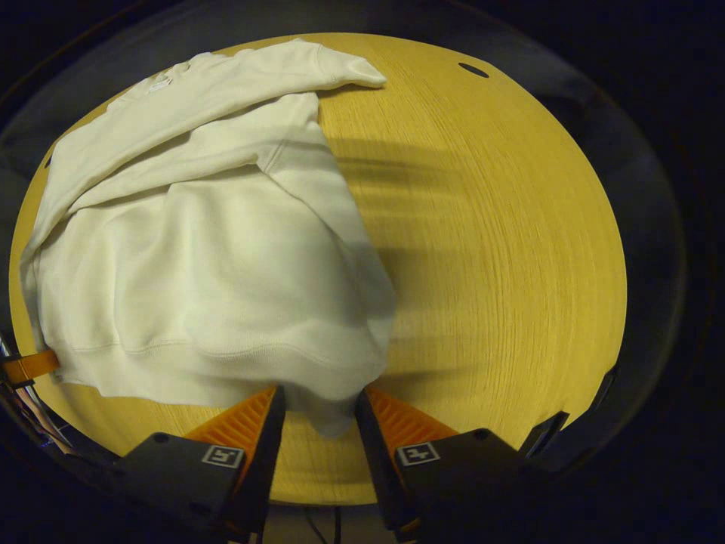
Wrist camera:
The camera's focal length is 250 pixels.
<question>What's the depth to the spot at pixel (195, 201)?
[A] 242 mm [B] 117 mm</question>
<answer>B</answer>
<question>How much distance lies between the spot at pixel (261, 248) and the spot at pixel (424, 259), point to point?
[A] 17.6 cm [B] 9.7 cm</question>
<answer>B</answer>
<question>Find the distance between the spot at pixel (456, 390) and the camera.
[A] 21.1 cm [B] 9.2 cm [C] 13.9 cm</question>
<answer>C</answer>
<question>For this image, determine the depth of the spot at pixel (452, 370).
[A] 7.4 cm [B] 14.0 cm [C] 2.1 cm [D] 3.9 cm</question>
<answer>B</answer>
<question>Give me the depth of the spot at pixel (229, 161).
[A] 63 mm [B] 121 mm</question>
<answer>B</answer>
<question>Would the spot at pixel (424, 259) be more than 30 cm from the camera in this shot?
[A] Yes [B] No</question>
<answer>B</answer>
